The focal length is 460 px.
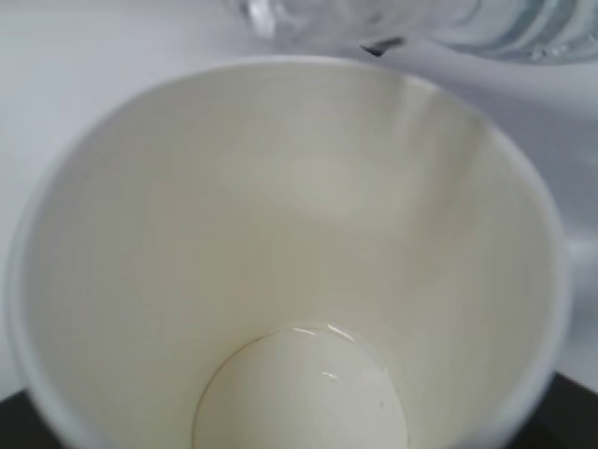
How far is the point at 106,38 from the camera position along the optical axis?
0.970 ft

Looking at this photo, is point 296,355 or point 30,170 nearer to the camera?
point 296,355

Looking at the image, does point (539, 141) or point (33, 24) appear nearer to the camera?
point (539, 141)

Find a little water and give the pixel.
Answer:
(308,394)

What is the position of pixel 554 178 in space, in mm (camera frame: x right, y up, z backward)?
(119, 14, -217)

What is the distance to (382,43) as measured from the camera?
0.304 meters

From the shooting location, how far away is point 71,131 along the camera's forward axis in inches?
9.20

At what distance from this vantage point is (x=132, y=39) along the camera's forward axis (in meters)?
0.296

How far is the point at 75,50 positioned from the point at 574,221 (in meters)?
0.289

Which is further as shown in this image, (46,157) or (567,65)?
(567,65)

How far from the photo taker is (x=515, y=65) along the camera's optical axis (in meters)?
0.289

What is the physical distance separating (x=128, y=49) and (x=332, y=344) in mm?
231

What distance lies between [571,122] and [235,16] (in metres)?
0.223

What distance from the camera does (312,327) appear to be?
0.505ft

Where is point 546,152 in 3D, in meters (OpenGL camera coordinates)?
(0.122, 0.027, -0.230)

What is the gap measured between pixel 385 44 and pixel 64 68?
0.198 metres

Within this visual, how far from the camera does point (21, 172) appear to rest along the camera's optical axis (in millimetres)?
212

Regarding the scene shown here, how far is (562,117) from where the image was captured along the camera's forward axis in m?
0.251
